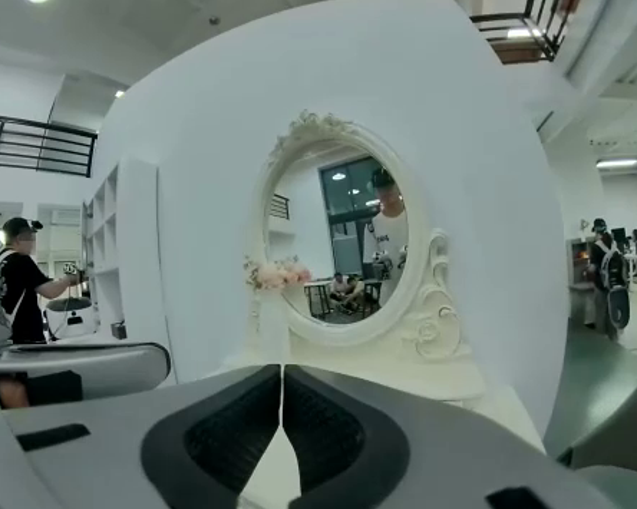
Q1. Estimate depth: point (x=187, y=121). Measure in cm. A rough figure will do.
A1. 96 cm.

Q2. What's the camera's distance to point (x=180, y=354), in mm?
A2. Roughly 955 mm.

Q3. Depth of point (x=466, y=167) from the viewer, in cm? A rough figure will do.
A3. Its depth is about 49 cm.

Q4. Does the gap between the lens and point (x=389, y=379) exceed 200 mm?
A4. yes

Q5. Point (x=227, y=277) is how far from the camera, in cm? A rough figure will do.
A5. 80 cm.

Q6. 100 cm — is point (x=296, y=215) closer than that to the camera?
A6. yes

